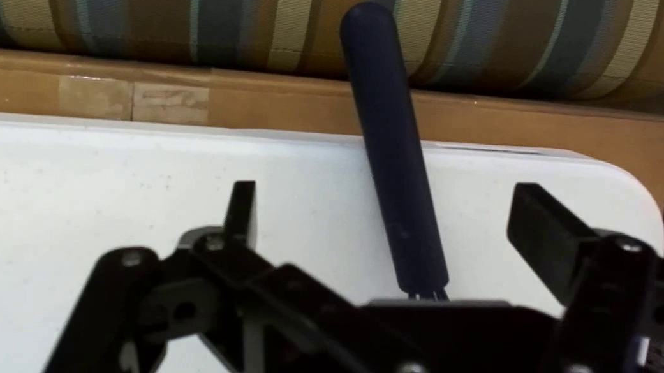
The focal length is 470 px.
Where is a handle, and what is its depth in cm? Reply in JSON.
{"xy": [370, 43], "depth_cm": 18.9}
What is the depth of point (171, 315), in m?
0.111
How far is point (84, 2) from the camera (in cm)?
24.5
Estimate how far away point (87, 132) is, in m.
0.199
